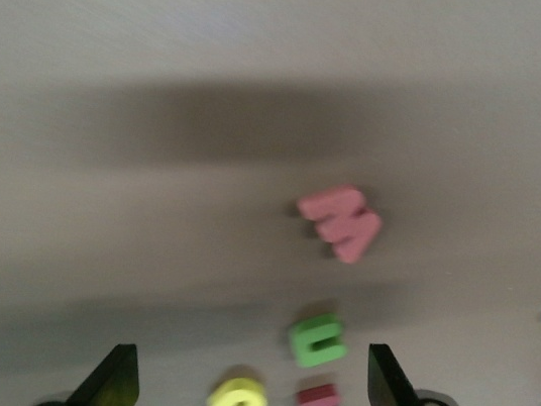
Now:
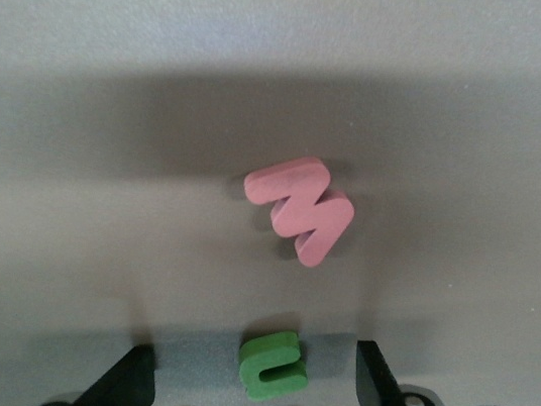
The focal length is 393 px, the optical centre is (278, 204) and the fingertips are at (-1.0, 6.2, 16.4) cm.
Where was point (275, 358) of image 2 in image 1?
[318, 334]
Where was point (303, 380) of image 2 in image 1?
[341, 349]
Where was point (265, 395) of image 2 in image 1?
[312, 361]
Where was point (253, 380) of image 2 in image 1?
[302, 350]
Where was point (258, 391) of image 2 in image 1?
[306, 358]
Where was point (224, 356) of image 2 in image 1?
[278, 329]
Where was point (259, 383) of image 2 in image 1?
[306, 352]
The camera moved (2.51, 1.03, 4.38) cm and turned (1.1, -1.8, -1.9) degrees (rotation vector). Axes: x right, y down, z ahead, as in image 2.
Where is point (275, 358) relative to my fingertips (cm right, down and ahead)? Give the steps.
Match in image 1: (318, 334)
Lens distortion: small
With the camera's turn undone = (318, 334) rotated by (-1.1, 1.8, 1.9) degrees = (326, 344)
Shift in x = 326 - 275 = 51 px
Pixels from centre = 326 - 278 = 48 px
Depth = (focal length · move right - pixels from centre · move ahead) / shift = (393 · 2.51 - 48 · 4.38) / 51 = (986.43 - 210.24) / 51 = 776.19 / 51 = 15.2 cm
Right of the camera = (x - centre x) · depth / focal length = (275 - 278) · 15.2 / 393 = -0.1 cm
Down from the camera = (y - centre y) · depth / focal length = (358 - 204) · 15.2 / 393 = 6.0 cm
From the fingertips = (right, down, depth) - fingertips = (-0.1, 6.0, 15.2) - (-1.0, 6.2, 16.4) = (0.9, -0.2, -1.2) cm
If I closed now, would that point be between the fingertips? yes
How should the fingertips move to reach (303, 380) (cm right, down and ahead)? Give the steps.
Match in image 1: (341, 349)
Lens distortion: small
With the camera's turn undone = (341, 349) rotated by (-1.1, 1.8, 1.9) degrees = (349, 361)
Shift in x = 349 - 303 = 46 px
Pixels from centre = 349 - 278 = 71 px
Depth = (focal length · move right - pixels from centre · move ahead) / shift = (393 · 2.51 - 71 · 4.38) / 46 = (986.43 - 310.98) / 46 = 675.45 / 46 = 14.7 cm
Right of the camera = (x - centre x) · depth / focal length = (303 - 278) · 14.7 / 393 = 0.9 cm
Down from the camera = (y - centre y) · depth / focal length = (380 - 204) · 14.7 / 393 = 6.6 cm
From the fingertips = (right, down, depth) - fingertips = (0.9, 6.6, 14.7) - (-1.0, 6.2, 16.4) = (1.9, 0.4, -1.7) cm
If I closed now, would that point be between the fingertips? yes
